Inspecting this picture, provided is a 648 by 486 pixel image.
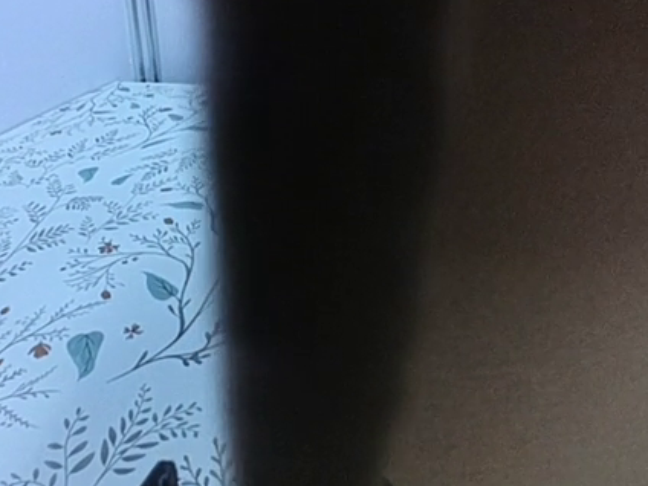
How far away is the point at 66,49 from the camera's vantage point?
0.58m

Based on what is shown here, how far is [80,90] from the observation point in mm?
624

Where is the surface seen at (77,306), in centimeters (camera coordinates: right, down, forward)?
(-13.5, 3.6, 26.3)

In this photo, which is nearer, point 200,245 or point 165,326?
point 165,326

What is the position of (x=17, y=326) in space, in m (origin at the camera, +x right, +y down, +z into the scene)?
(-0.164, 0.047, 0.246)

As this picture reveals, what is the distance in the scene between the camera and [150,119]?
0.53 meters

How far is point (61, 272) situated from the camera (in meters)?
0.29

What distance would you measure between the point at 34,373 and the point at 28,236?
0.14 meters

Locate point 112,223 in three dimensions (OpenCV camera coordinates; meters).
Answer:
(-0.145, -0.012, 0.338)

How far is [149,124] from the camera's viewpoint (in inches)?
20.18

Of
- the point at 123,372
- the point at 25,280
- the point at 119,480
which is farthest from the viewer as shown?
the point at 25,280

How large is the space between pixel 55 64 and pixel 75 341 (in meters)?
0.48

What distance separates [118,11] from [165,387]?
2.073ft

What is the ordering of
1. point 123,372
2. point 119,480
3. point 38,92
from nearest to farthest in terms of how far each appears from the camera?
point 119,480 → point 123,372 → point 38,92

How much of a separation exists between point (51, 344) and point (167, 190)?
0.18 m

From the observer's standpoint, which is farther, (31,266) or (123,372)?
(31,266)

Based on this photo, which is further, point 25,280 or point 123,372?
point 25,280

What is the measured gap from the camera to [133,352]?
0.775 feet

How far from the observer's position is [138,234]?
0.33m

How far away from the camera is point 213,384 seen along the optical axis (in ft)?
0.73

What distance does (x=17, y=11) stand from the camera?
0.49 m

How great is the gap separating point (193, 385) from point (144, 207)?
0.592ft

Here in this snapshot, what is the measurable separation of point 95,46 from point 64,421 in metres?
0.59
